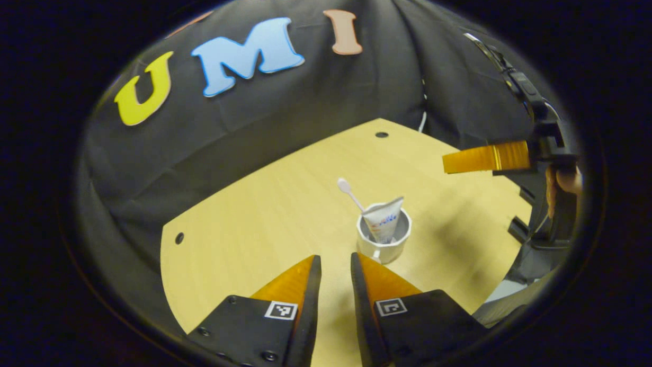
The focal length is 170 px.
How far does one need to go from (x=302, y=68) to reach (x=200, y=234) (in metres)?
0.581

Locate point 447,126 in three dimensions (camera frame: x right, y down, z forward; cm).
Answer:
(45.7, -24.7, 47.9)

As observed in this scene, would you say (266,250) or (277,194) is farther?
(277,194)

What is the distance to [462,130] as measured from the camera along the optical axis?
451mm

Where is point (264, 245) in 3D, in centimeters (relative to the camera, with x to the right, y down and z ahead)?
(-11.0, 12.6, 26.5)

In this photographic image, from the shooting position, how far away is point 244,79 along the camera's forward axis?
33.3 cm

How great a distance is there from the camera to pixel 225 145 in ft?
1.390

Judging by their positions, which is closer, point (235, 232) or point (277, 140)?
point (235, 232)

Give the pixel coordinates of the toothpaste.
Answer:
(384,221)

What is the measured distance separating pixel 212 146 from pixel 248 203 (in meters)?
0.245

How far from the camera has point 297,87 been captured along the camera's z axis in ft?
1.398

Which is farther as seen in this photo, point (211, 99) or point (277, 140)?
point (277, 140)

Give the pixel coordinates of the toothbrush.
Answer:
(349,191)

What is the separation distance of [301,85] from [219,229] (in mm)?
496

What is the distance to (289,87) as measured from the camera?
16.29 inches

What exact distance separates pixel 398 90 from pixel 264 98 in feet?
1.473

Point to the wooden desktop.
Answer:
(246, 227)

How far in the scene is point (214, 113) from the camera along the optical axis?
351mm

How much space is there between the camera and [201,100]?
303 millimetres

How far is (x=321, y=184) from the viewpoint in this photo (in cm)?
35.2
